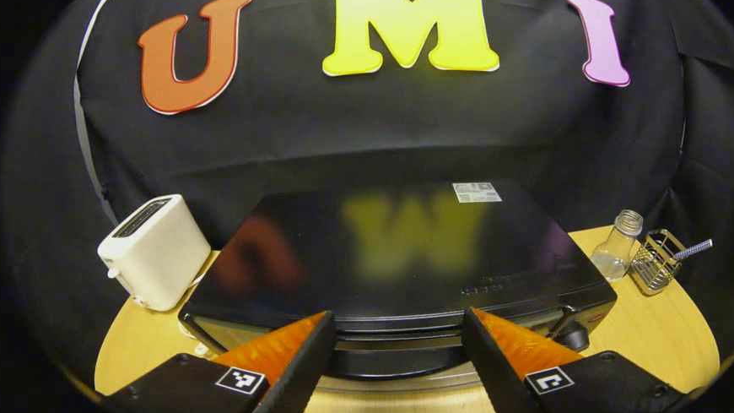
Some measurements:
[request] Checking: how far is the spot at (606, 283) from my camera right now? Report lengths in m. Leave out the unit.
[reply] 0.122
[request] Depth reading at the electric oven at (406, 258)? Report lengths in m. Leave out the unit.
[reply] 0.186
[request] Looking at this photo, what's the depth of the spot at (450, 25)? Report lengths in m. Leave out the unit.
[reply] 0.366
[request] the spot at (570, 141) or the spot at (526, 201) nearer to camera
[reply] spot at (526, 201)
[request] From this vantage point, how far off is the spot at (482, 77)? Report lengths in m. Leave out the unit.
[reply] 0.405
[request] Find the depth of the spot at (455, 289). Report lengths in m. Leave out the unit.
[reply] 0.152
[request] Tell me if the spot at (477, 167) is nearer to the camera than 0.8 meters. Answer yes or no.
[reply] Yes.
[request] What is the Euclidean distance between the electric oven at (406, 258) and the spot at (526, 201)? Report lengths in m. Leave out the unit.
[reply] 0.149
